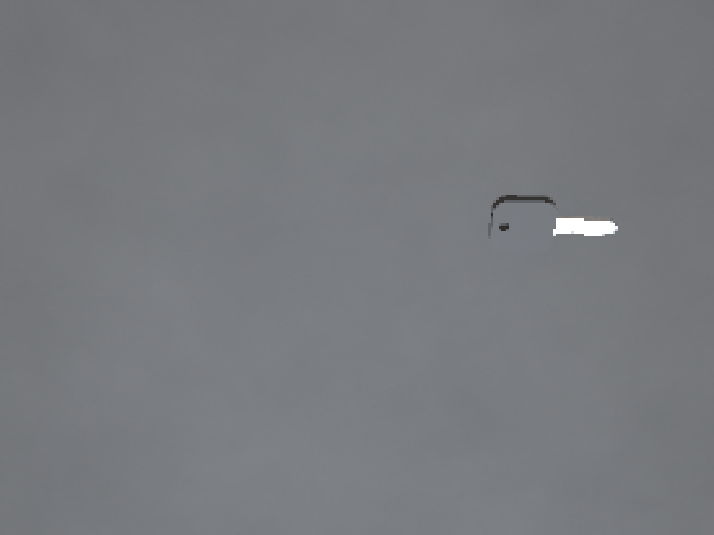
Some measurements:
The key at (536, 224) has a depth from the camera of 20.0 in.
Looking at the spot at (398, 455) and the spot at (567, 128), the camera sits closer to the spot at (567, 128).
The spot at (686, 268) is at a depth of 20.8 in.
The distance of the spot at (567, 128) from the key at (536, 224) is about 1.7 in.
